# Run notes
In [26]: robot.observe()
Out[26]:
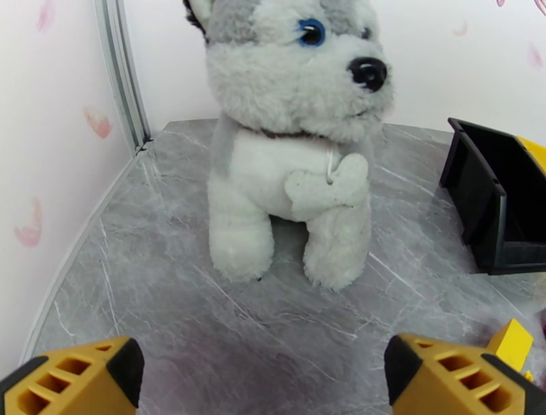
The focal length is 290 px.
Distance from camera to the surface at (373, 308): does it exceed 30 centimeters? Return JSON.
{"answer": false}
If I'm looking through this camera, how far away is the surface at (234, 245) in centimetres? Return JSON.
{"answer_cm": 20.8}
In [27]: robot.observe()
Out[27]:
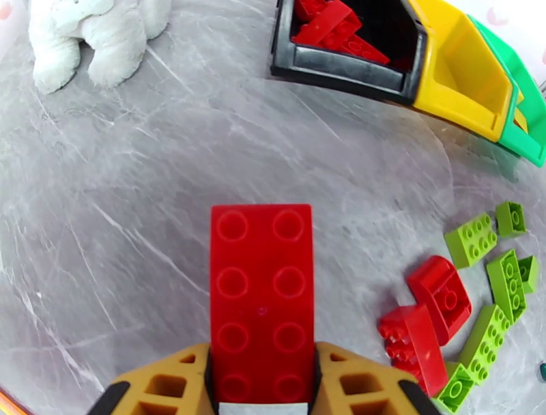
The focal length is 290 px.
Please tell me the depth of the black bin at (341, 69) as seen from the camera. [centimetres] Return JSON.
{"answer_cm": 18.8}
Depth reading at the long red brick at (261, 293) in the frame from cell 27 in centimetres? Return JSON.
{"answer_cm": 8.0}
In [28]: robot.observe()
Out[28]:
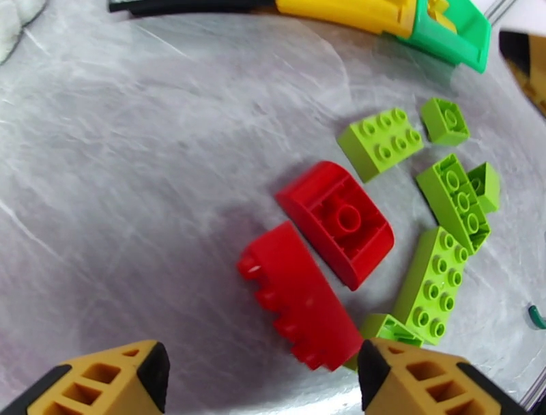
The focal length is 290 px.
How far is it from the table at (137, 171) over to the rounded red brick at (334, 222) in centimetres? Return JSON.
{"answer_cm": 10.2}
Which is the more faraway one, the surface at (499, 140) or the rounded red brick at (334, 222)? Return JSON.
{"answer": "surface at (499, 140)"}
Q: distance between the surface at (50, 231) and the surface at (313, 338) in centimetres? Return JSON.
{"answer_cm": 14.1}
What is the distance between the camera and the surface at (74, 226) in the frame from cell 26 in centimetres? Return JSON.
{"answer_cm": 32.4}
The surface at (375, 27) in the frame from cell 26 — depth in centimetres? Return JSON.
{"answer_cm": 12.1}
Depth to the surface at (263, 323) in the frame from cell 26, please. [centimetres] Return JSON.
{"answer_cm": 19.6}
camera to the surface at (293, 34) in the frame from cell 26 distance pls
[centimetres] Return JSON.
{"answer_cm": 10.5}
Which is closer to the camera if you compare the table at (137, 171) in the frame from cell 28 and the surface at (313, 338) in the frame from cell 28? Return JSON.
{"answer": "surface at (313, 338) in the frame from cell 28"}
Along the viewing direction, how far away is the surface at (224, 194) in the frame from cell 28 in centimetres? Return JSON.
{"answer_cm": 14.5}
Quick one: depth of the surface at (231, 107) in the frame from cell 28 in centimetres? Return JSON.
{"answer_cm": 15.9}
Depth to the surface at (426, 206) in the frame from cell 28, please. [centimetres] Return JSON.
{"answer_cm": 16.9}
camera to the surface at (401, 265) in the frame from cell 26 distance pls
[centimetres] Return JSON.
{"answer_cm": 22.3}
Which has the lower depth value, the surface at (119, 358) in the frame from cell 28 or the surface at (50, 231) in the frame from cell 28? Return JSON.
{"answer": "surface at (119, 358) in the frame from cell 28"}
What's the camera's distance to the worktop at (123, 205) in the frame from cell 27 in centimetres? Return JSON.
{"answer_cm": 17.5}
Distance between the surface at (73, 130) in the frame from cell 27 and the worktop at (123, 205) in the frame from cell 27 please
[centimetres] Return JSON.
{"answer_cm": 9.0}
